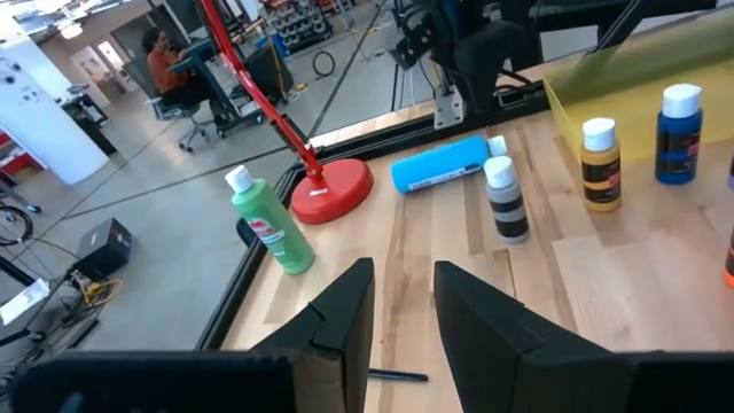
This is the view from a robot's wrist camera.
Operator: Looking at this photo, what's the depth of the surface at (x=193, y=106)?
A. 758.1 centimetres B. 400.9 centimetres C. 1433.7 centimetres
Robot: B
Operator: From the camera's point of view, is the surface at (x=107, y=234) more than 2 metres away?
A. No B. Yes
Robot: B
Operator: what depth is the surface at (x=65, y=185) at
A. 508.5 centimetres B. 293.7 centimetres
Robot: A
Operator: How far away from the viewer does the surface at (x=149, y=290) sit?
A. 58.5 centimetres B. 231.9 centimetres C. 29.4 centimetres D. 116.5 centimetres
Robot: B
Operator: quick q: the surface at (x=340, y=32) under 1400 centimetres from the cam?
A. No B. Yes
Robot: B
